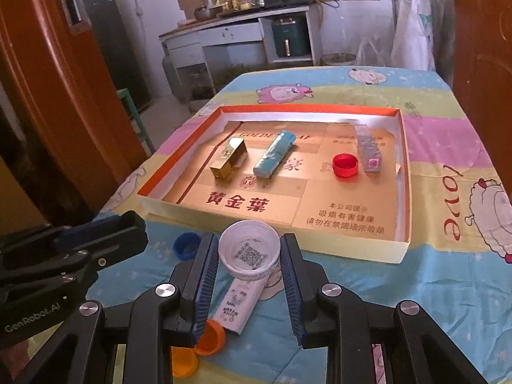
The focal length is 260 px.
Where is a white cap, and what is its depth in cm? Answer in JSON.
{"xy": [250, 244], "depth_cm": 12.6}
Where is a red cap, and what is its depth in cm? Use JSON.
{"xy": [345, 165], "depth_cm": 29.4}
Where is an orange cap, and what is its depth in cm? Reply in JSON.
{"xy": [212, 340], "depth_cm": 16.7}
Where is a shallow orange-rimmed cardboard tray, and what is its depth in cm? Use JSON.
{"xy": [359, 216], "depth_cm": 23.9}
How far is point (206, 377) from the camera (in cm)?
15.1
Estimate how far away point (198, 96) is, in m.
2.208
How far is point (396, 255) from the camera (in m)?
0.182
